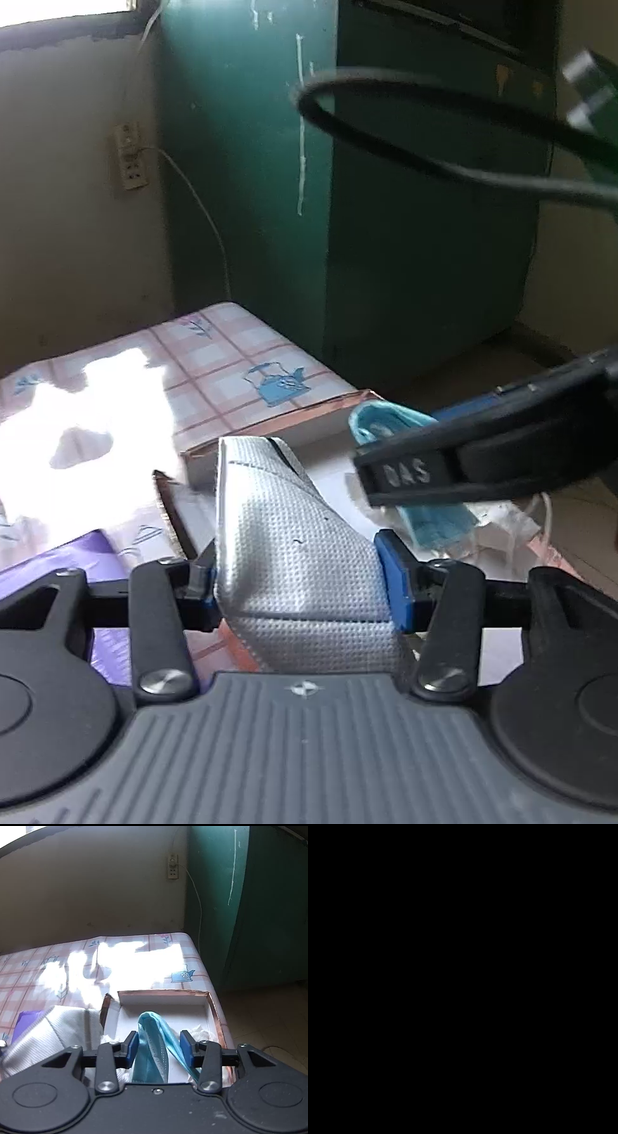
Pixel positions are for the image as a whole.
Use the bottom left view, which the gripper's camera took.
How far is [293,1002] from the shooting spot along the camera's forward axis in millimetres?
828

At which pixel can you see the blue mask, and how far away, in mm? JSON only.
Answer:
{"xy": [151, 1043], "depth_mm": 126}

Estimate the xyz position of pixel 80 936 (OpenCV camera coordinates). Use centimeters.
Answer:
(-48.6, -29.3, 107.4)

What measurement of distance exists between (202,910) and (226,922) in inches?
9.58

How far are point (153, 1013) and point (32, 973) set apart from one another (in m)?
0.438

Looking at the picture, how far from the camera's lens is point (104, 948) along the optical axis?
47.3 cm

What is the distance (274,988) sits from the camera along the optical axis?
3.002 ft

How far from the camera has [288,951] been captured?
64.4cm

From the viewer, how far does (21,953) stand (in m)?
0.493

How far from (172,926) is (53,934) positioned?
0.810m

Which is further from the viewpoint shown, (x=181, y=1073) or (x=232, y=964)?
(x=232, y=964)

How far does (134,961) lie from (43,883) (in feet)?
2.889

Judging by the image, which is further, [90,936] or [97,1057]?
[90,936]

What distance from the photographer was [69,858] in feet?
2.395

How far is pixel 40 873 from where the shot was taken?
730 mm

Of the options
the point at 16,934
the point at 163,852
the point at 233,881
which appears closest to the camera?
the point at 233,881

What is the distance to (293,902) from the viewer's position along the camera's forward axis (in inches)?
18.65

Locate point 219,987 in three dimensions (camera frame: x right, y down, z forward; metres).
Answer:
(0.291, 0.028, 0.750)

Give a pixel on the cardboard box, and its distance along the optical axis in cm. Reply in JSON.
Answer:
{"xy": [212, 1005], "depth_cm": 28.6}
